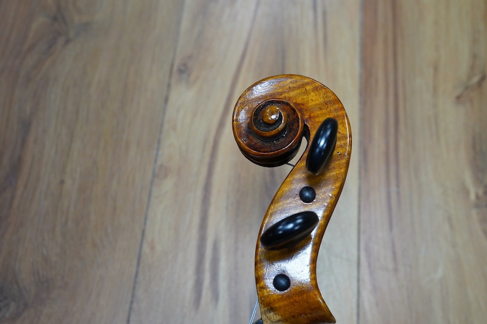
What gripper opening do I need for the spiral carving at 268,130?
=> 0.028 m
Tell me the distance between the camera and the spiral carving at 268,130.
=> 0.272 m
